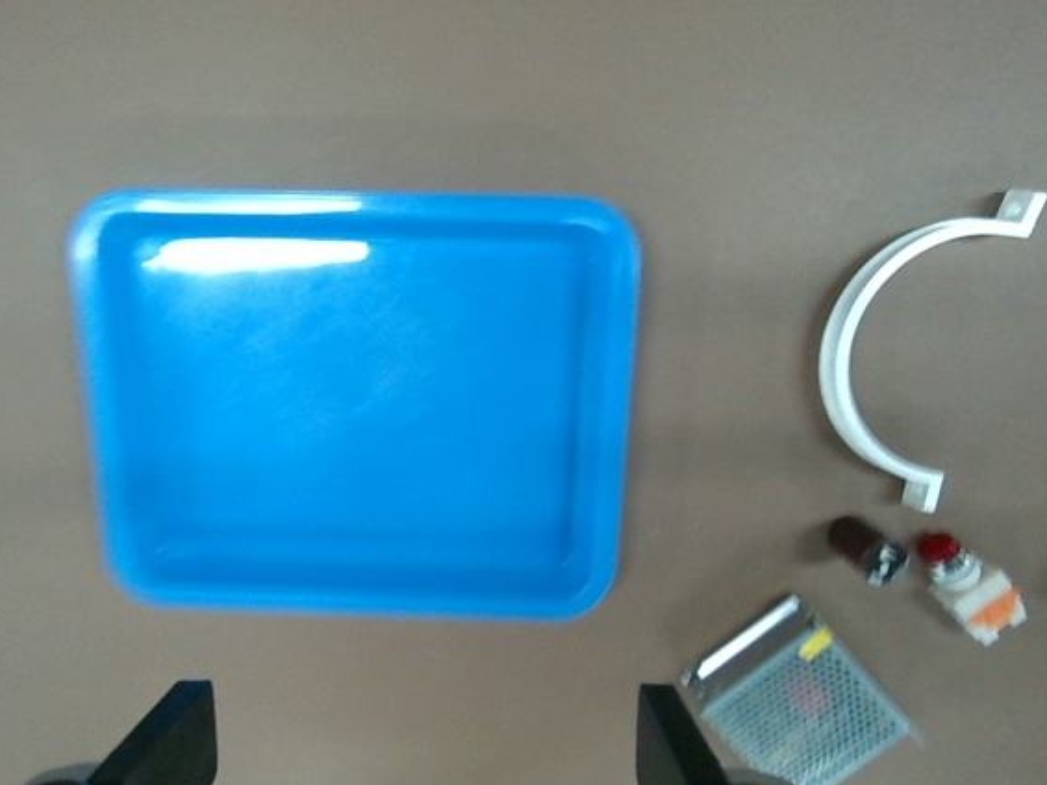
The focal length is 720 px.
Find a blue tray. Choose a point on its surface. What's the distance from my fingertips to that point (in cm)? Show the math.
Where the fingertips would meet: pixel (425, 723), depth ≈ 16.4 cm
Blue tray: pixel (360, 397), depth ≈ 46.8 cm
Forward = object depth − fingertip depth = 46.8 − 16.4 = 30.4 cm
Right of the fingertips ≈ -6.1 cm
Down from the fingertips ≈ -9.8 cm
Total distance = √(forward² + right² + down²) = √(30.4² + (-6.1)² + (-9.8)²) = 32.5 cm
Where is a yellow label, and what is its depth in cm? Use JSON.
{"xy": [821, 639], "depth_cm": 46.5}
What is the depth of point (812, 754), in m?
0.490
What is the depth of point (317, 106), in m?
0.423
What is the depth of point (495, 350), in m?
0.458
